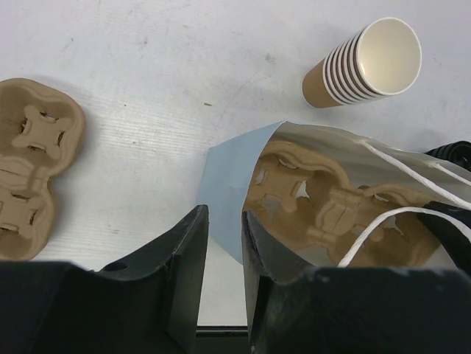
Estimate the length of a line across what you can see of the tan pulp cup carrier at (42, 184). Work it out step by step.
True span ≈ 19.1 cm
Endpoints: (42, 85), (42, 248)
Apparent span = 248 − 85 = 163 px
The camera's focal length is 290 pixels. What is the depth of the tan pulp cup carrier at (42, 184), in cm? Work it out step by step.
Distance = focal length × true span / apparent span = 290 × 19.1 / 163 = 34.0 cm
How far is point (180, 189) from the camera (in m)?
0.440
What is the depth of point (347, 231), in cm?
28.9
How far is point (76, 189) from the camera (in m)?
0.400
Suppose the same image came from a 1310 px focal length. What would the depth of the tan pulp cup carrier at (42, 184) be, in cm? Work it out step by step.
Distance = focal length × true span / apparent span = 1310 × 19.1 / 163 = 153.5 cm
